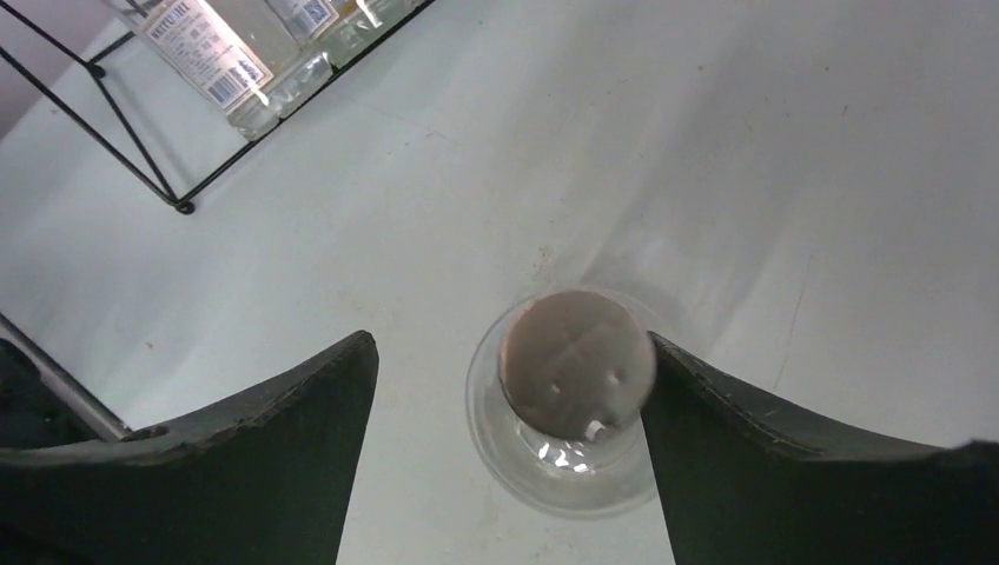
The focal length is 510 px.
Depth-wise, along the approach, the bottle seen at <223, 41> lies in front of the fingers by 10 inches.
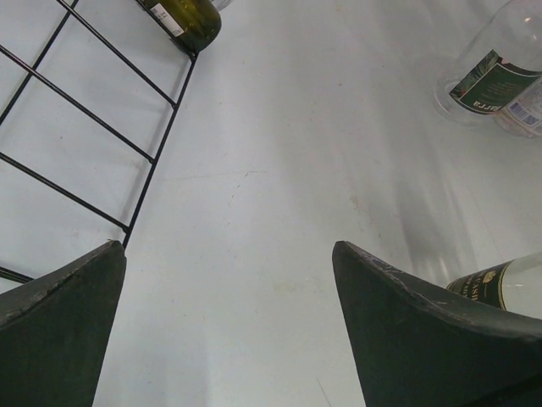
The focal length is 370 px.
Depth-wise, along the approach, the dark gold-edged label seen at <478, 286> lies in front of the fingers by 3 inches.
